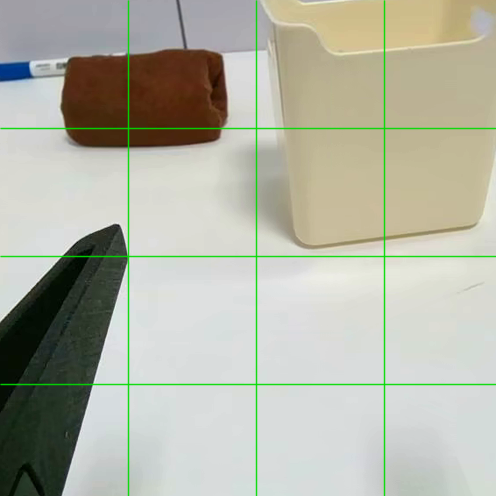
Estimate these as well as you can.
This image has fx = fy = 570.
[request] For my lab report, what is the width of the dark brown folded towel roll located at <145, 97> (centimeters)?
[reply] 7.0 centimeters
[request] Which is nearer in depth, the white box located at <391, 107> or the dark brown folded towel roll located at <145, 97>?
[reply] the white box
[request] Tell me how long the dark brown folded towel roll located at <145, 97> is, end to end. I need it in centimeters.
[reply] 12.6 centimeters
